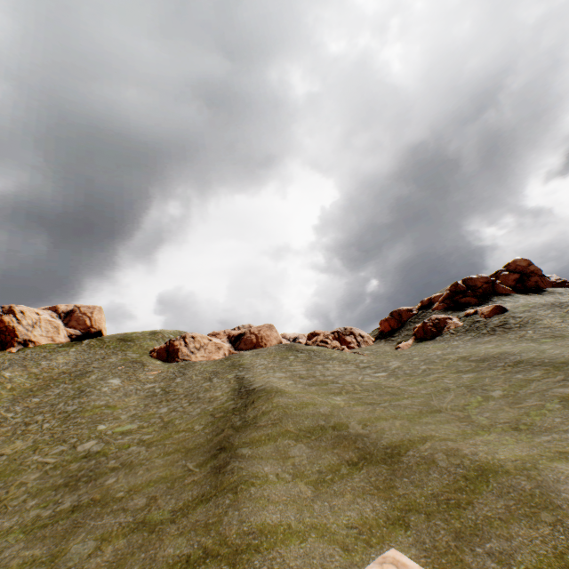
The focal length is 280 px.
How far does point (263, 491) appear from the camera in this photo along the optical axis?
34.4 feet

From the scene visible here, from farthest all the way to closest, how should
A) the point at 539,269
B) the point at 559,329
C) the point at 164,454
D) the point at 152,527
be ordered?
the point at 539,269
the point at 559,329
the point at 164,454
the point at 152,527

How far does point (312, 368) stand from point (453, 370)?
45.3ft

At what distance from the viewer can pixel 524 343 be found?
25891 mm

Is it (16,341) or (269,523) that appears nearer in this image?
(269,523)

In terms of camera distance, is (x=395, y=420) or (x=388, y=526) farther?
(x=395, y=420)

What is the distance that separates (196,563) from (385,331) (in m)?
54.6

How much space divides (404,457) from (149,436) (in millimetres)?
17480

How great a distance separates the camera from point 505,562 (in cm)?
662

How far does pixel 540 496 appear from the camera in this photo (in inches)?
312

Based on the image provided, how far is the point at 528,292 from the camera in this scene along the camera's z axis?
153 ft

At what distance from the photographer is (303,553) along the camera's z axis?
25.0 feet

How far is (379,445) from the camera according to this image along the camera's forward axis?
12.7m

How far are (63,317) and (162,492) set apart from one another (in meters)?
74.7

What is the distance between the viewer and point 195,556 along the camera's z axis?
26.8 feet

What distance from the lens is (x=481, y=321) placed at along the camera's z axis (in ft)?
120

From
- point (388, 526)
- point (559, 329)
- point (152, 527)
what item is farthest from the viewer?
point (559, 329)

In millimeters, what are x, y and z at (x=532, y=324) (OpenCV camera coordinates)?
(26980, 4311, 31000)

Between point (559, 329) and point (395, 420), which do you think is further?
point (559, 329)

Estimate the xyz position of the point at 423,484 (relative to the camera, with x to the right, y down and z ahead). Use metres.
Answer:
(4.78, 6.88, 9.77)

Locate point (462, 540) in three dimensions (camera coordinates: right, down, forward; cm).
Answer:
(467, 672, 746)

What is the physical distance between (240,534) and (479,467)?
819cm

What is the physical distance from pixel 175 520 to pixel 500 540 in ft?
33.0
